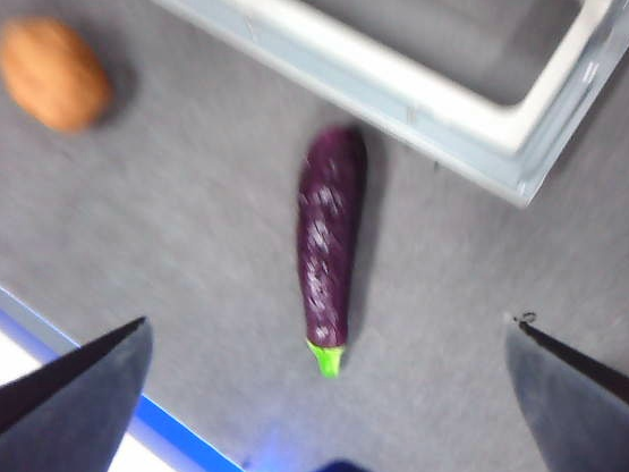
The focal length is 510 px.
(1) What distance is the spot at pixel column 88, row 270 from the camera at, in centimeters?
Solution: 40.1 cm, roughly.
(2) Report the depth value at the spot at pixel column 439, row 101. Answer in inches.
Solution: It's about 12.0 in away.
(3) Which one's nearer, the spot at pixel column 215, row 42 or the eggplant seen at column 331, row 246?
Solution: That's the eggplant seen at column 331, row 246.
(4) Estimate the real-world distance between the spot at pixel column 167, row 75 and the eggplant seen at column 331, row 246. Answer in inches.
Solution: ~7.4 in
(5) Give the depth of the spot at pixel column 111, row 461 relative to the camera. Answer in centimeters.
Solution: It's roughly 10.6 cm from the lens.
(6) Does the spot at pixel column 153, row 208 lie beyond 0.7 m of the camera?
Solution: No.
